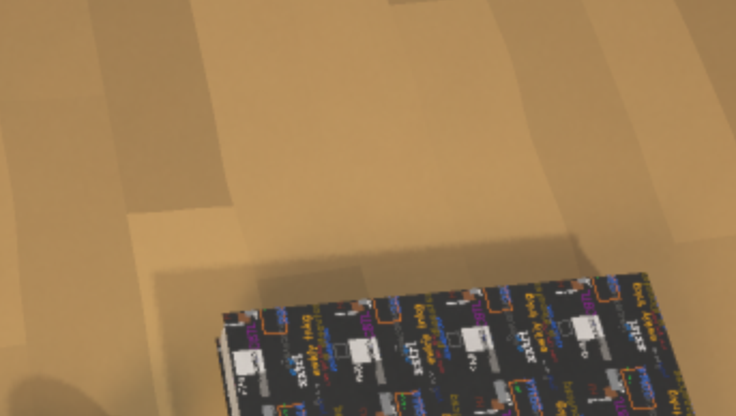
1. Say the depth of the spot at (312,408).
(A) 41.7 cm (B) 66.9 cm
B
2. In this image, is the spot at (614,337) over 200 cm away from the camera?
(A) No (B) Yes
A
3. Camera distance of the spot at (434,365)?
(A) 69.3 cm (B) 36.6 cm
A
